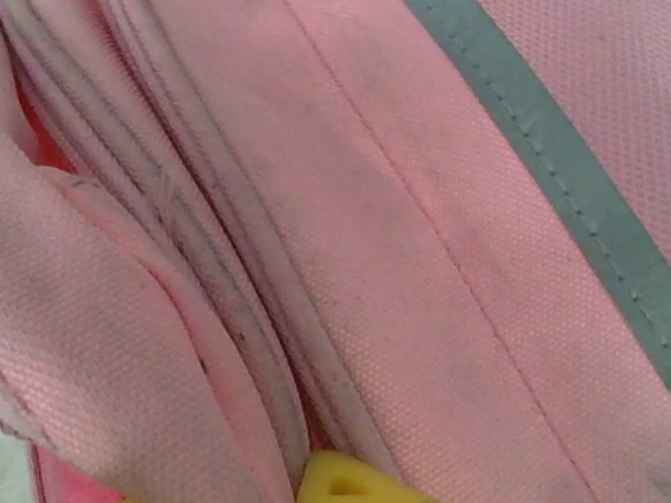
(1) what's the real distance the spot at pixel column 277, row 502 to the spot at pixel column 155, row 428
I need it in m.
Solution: 0.017 meters
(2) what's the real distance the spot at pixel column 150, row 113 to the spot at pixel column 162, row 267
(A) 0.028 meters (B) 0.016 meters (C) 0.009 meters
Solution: (A) 0.028 meters
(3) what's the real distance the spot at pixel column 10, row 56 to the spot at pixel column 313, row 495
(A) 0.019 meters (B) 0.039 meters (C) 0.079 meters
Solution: (C) 0.079 meters
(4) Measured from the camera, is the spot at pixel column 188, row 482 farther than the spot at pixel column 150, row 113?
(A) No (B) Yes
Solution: (A) No
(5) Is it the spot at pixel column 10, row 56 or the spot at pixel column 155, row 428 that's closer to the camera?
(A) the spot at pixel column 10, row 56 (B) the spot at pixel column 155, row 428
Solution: (B) the spot at pixel column 155, row 428
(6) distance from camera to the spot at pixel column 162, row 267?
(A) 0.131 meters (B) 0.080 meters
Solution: (B) 0.080 meters
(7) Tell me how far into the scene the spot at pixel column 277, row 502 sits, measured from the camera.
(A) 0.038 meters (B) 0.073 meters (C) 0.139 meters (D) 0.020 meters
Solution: (B) 0.073 meters
